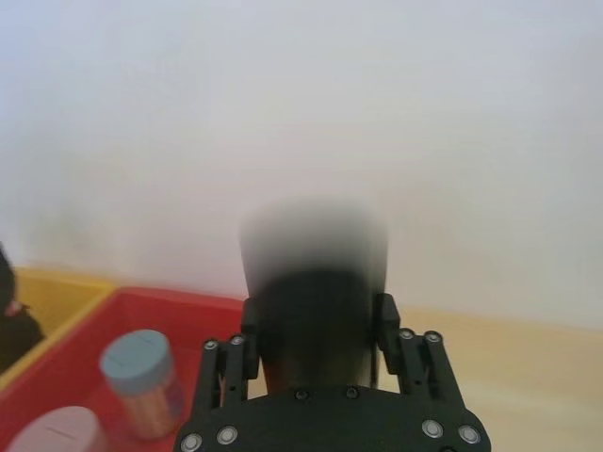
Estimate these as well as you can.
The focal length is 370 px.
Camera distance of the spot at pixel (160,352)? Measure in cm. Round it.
29 cm.
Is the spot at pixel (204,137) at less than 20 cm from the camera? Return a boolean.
false
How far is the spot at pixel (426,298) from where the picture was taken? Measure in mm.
Depth: 353 mm.
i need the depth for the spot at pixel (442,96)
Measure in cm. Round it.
It's 26 cm away.
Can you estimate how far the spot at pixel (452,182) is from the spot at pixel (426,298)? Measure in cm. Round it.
Around 12 cm, point to point.
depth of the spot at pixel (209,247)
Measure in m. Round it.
Roughly 0.40 m from the viewpoint.
